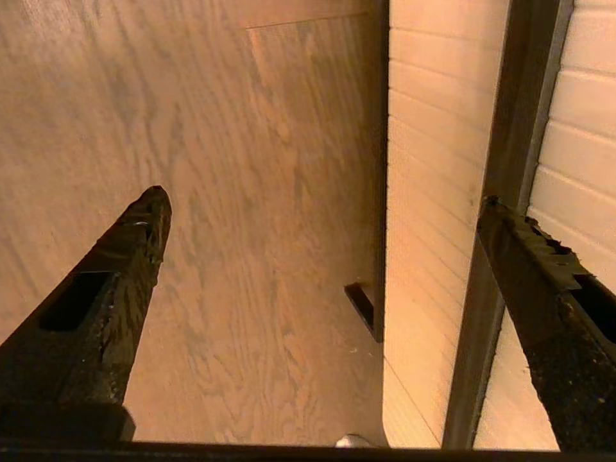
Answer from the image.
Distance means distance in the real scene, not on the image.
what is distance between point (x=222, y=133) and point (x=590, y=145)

31.6cm.

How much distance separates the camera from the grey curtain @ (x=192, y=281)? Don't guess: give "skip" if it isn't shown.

skip

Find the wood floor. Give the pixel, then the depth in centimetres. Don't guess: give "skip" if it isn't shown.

(x=235, y=192), 44.3cm

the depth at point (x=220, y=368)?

56.6cm.

